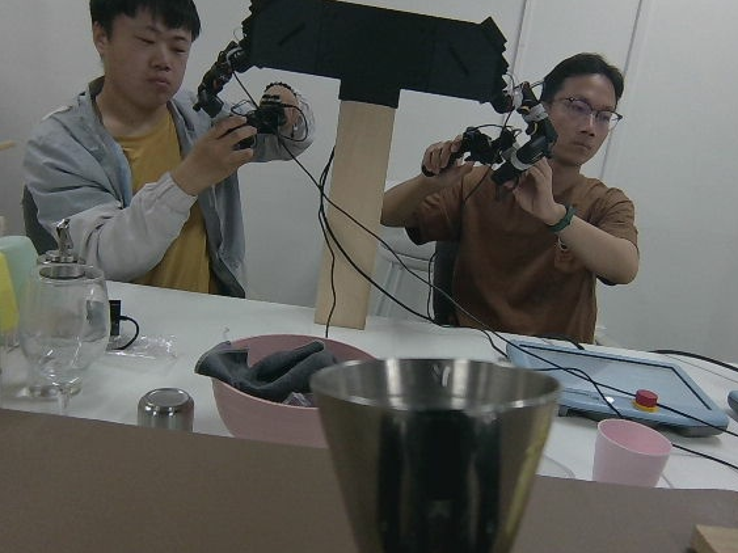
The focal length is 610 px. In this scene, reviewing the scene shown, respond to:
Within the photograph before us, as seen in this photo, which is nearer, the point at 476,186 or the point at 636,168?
the point at 476,186

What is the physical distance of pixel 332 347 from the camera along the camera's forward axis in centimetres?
74.3

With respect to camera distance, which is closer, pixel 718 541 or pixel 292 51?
pixel 718 541

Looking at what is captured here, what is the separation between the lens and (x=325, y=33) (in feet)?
3.262

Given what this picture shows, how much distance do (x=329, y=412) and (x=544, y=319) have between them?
49.34 inches

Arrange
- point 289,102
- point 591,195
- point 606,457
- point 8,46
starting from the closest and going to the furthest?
point 606,457 < point 289,102 < point 591,195 < point 8,46

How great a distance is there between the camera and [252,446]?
1.583 feet

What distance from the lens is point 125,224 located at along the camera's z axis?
3.543 ft

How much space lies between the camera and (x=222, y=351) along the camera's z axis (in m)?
0.638

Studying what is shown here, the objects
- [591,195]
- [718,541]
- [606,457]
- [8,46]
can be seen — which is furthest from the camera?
[8,46]

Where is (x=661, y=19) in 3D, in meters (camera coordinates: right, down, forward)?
(1.061, -0.936, 2.192)

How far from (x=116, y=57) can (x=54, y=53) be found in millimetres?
1390

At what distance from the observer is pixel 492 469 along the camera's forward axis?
21.8 cm

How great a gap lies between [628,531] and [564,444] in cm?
33.2

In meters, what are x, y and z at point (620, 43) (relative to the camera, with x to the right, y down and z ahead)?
(0.919, -0.850, 2.211)

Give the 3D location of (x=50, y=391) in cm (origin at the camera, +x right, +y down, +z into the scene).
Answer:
(-33.3, 12.0, 64.1)

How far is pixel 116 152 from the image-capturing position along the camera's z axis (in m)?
1.146

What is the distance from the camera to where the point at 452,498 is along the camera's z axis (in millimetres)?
214

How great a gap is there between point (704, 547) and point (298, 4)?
35.81 inches

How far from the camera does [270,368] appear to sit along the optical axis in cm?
64.2

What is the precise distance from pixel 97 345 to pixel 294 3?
0.630 m

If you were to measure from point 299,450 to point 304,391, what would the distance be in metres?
0.137

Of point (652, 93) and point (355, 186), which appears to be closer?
point (355, 186)
